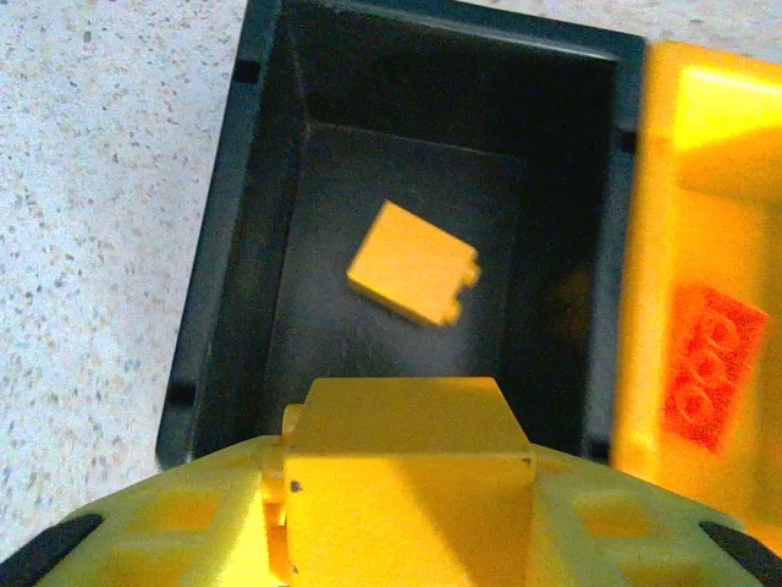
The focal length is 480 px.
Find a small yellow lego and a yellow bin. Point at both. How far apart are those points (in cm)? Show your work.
Small yellow lego: at (411, 268), depth ≈ 17.4 cm
Yellow bin: at (704, 243), depth ≈ 21.7 cm
Difference in the image plane ≈ 13.8 cm
Depth difference = 21.7 - 17.4 = 4.3 cm
Straight-line distance = sqrt(difference in the image plane^2 + depth difference^2) = sqrt(13.8^2 + 4.3^2) = 14.5 cm
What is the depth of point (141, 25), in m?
0.21
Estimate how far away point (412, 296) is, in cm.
17.3
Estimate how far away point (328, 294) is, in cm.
20.2
